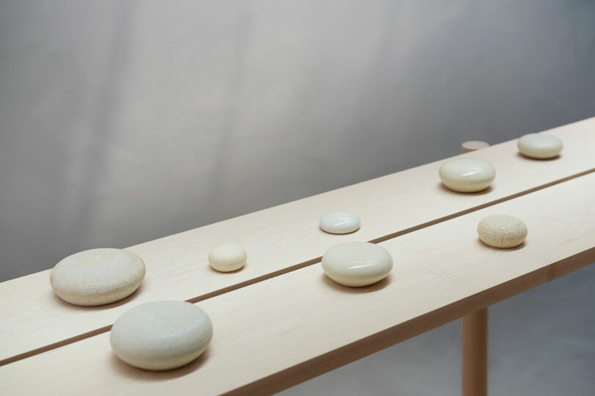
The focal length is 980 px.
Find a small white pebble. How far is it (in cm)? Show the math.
Position in the image: (467, 174)
Opposite edges: (438, 174), (495, 175)
Size in the image = sqrt((495 - 438)^2 + (175 - 174)^2) = 57 px
True size: about 9.6 cm
Depth = focal length * true size / size in the image = 980 * 9.6 / 57 = 165.1 cm
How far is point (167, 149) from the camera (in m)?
1.982
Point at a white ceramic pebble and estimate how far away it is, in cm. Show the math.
Position in the image: (161, 334)
Opposite edges: (109, 341), (212, 328)
Size in the image = sqrt((212 - 109)^2 + (341 - 328)^2) = 104 px
True size: about 13.1 cm
Depth = focal length * true size / size in the image = 980 * 13.1 / 104 = 123.4 cm
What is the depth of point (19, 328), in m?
1.342
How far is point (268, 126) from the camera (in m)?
2.094
